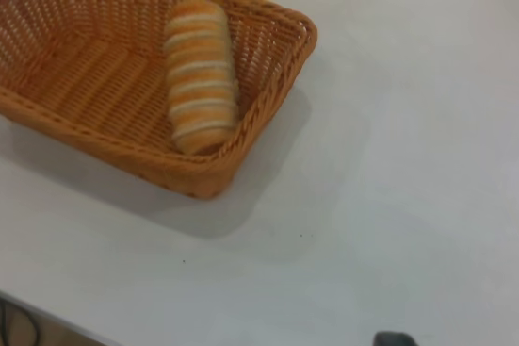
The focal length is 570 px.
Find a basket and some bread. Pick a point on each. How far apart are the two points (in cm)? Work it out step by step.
Basket: at (71, 70), depth ≈ 57.2 cm
Bread: at (201, 75), depth ≈ 49.1 cm
Offset in the image plane ≈ 13.8 cm
Depth offset = 57.2 − 49.1 = 8.1 cm
Total distance = √(offset in the image plane² + depth offset²) = √(13.8² + 8.1²) = 16.0 cm
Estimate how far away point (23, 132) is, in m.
0.542
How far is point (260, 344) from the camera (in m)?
0.437
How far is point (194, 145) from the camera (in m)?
0.488
